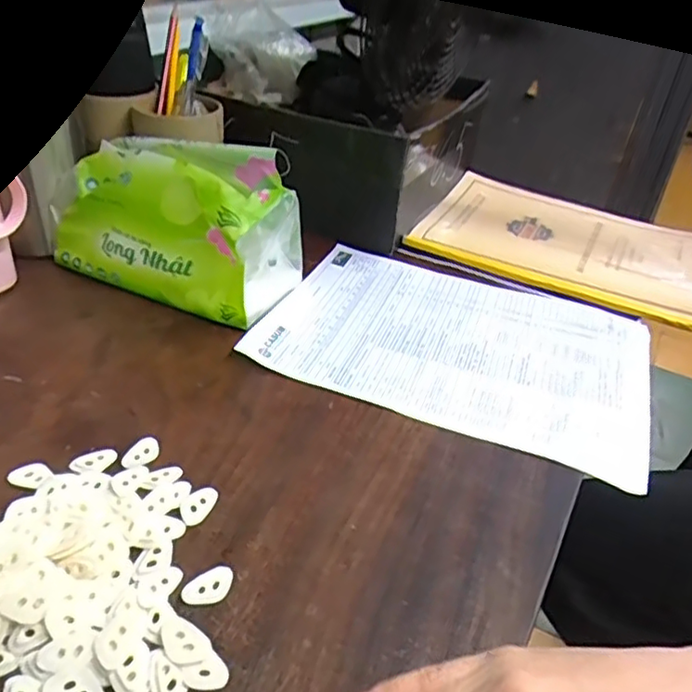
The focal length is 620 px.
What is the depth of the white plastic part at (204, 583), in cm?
30.9
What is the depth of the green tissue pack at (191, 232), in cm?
51.1
